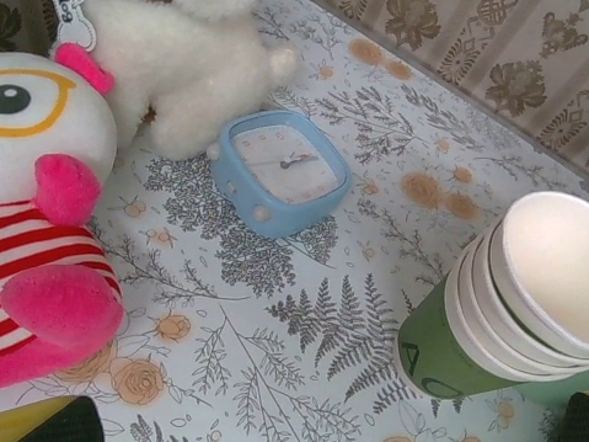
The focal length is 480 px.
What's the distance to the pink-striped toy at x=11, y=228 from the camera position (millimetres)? Estimated at 250 mm.
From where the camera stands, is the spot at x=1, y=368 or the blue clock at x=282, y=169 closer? That's the spot at x=1, y=368.
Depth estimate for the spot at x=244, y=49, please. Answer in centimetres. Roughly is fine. The spot at x=244, y=49 sits about 36 cm away.
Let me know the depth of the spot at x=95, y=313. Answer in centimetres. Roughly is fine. About 24 cm.
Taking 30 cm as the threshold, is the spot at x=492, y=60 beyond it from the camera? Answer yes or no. Yes.
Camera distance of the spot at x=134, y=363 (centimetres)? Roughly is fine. Its depth is about 30 cm.
